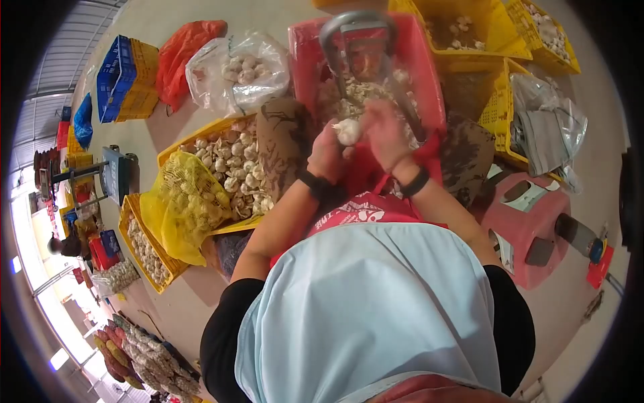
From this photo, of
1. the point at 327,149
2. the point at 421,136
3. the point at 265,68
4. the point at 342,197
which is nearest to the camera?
the point at 327,149

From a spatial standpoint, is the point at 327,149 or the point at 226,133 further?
the point at 226,133

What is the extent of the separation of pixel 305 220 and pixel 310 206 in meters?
0.028

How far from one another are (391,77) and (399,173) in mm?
448

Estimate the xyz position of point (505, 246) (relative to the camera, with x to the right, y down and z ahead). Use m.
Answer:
(0.576, 0.147, 0.447)

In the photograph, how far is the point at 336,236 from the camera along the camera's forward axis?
0.758ft

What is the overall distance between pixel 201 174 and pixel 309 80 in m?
0.450

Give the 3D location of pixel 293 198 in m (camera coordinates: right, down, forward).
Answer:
(-0.050, -0.002, 0.350)

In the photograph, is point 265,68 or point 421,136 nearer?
point 265,68

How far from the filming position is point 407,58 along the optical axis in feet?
1.802

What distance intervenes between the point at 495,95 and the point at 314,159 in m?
0.741

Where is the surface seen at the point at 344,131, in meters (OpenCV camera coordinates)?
(0.036, -0.120, 0.347)

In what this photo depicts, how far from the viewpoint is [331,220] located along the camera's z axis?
1.116 feet

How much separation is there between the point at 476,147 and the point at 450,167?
87mm

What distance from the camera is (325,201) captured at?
1.286 feet

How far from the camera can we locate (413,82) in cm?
57.5

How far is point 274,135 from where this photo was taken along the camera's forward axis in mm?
363

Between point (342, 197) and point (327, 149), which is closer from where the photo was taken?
point (327, 149)

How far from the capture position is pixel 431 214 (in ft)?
1.078

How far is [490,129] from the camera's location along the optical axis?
55.4 cm

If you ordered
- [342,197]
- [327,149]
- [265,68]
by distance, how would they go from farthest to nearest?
[265,68] → [342,197] → [327,149]

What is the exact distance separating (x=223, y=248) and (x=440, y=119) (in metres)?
0.815

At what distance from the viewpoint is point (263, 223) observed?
0.346 meters
